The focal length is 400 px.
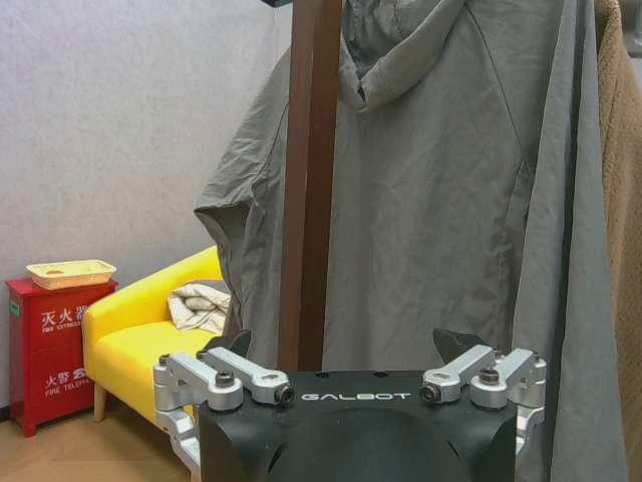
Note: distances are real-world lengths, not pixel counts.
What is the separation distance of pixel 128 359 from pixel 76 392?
0.411m

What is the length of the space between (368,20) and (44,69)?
5.661 ft

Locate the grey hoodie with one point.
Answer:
(451, 201)

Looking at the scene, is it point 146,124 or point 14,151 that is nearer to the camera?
point 14,151

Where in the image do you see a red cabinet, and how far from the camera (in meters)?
[55, 342], 1.530 meters

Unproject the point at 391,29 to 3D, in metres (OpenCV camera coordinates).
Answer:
(0.067, -0.209, 0.381)

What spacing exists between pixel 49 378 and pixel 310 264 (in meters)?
1.620

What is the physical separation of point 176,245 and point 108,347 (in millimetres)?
757

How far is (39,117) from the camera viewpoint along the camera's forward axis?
5.250ft

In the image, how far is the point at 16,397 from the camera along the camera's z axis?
153.5 centimetres

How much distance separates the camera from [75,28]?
5.430 ft

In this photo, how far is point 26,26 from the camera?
1.529 m

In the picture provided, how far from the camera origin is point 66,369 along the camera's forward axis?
157.4cm

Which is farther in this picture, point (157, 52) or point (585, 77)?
point (157, 52)

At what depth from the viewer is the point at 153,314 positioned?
5.619 ft

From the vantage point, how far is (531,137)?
0.311 meters

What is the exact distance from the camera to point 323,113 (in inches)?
15.35

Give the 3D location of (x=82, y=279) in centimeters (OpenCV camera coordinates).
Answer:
(-97.2, 13.7, 158.9)

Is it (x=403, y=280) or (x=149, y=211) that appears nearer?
(x=403, y=280)

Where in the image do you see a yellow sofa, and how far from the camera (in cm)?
(151, 332), 158.6 cm
